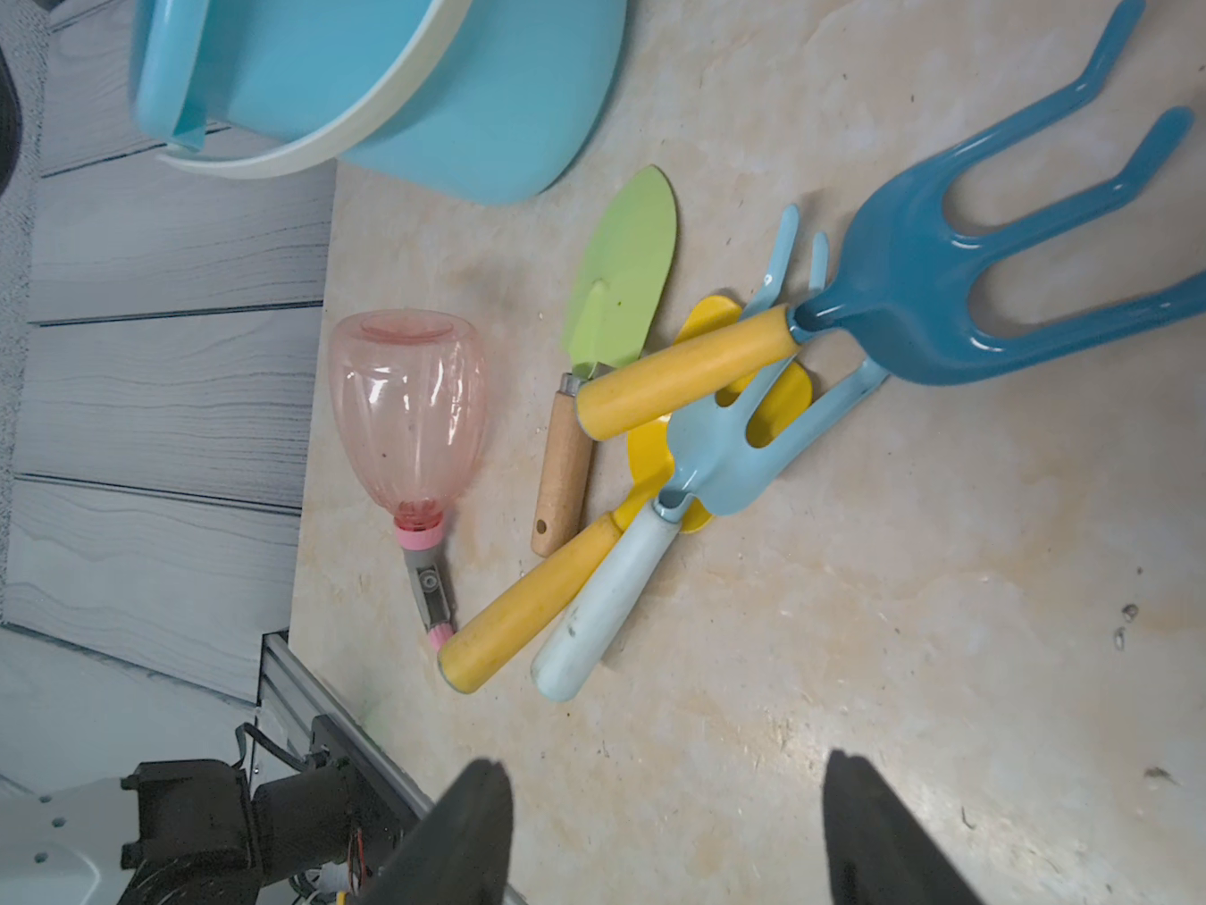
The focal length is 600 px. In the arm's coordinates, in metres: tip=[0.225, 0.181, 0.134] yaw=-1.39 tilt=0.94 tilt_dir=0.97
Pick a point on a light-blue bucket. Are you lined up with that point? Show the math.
Light-blue bucket: pixel (414, 62)
Going straight down, the gripper lands at: (954, 651)
Offset right in the picture ≈ -0.135 m
Offset up in the picture ≈ 0.188 m
Picture right, in the arm's axes = (cos(yaw), sin(yaw)) = (cos(-1.39), sin(-1.39)) = (0.180, -0.984)
Picture up, in the arm's axes = (-sin(yaw), cos(yaw)) = (0.984, 0.180)
Move = offset right × picture right + offset up × picture up = -0.135 × (0.180, -0.984) + 0.188 × (0.984, 0.180) = (0.161, 0.167) m
Goal = tip + move = (0.225, 0.181) + (0.161, 0.167) = (0.386, 0.348) m
Distance to move = √(0.161² + 0.167²) = 0.232 m
Lined up (within 0.02 m)? 0.232 ≥ 0.02, so no
